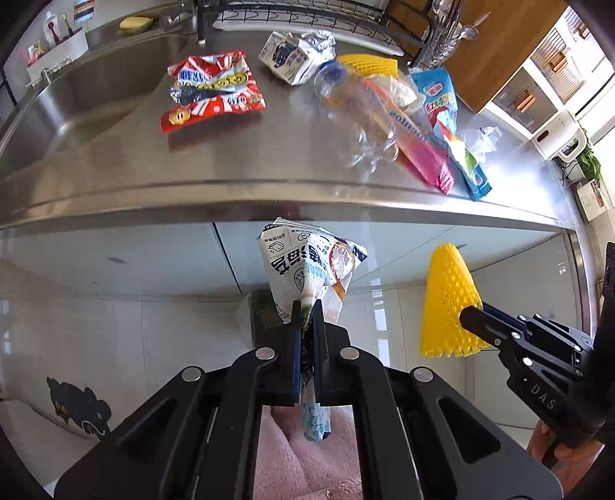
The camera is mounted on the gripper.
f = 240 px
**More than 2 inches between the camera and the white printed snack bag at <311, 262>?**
yes

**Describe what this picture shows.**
A black gripper holds a crumpled wrapper in front of a metal kitchen counter with a sink, a clear plastic bottle and several empty wrappers on it, while a second gripper on the right holds something yellow.

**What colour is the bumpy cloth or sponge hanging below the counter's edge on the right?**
Yellow

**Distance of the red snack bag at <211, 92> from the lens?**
around 7.7 inches

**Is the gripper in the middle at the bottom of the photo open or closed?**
Closed, on a wrapper

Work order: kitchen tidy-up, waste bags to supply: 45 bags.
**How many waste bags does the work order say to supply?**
The work order says to supply 45 bags.

